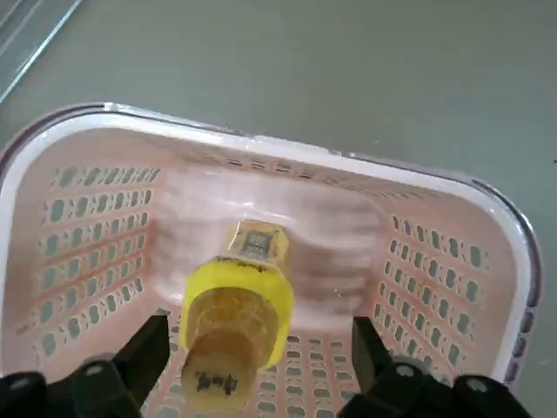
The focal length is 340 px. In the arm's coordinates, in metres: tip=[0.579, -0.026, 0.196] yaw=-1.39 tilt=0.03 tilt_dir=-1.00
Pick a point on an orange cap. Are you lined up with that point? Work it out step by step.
Orange cap: at (228, 335)
Spot straight below the gripper: (262, 319)
Gap right in the image ≈ -0.013 m
Gap up in the image ≈ -0.001 m
Image right, in the arm's axes = (cos(yaw), sin(yaw)) = (cos(-1.39), sin(-1.39)) = (0.180, -0.984)
Image up, in the arm's axes = (-sin(yaw), cos(yaw)) = (0.984, 0.180)
Move = gap right × image right + gap up × image up = -0.013 × (0.180, -0.984) + (-0.001) × (0.984, 0.180) = (-0.003, 0.013) m
Goal = tip + move = (0.579, -0.026) + (-0.003, 0.013) = (0.576, -0.013) m
Distance to move = √((-0.003)² + 0.013²) = 0.013 m
Lined up (within 0.02 m)? 0.013 < 0.02, so yes
